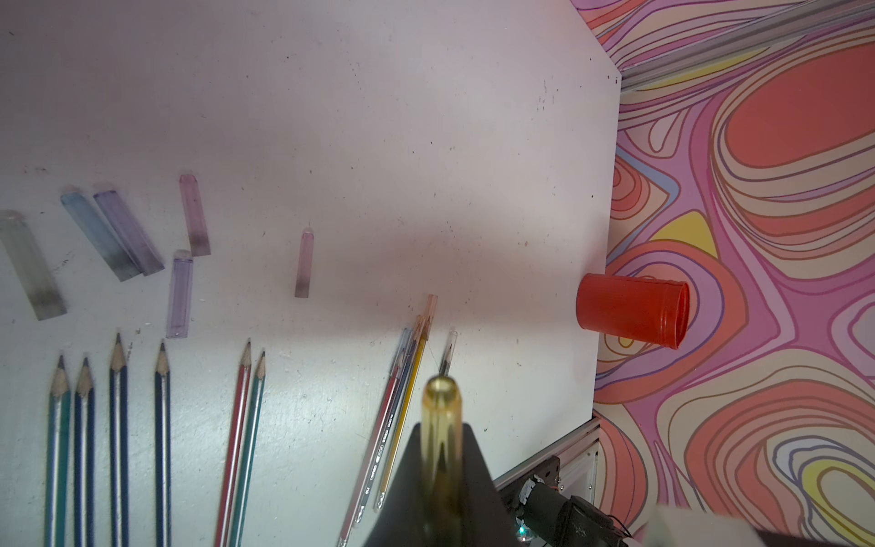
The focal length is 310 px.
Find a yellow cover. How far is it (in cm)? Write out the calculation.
Pixel: (441, 402)
Edges: (421, 460), (462, 459)
Size in the image = √((462 − 421)² + (460 − 459)²) = 41 px
Actual size ≈ 1.1 cm
Depth = focal length × actual size / size in the image = 310 × 1.1 / 41 = 8.3 cm
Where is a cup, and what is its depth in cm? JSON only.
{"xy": [632, 312], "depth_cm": 50.7}
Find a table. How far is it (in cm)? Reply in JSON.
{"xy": [378, 119], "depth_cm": 28.0}
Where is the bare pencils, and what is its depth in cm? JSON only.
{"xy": [162, 426], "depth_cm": 18.9}
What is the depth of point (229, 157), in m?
0.207
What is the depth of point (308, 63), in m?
0.237
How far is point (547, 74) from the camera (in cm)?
46.6
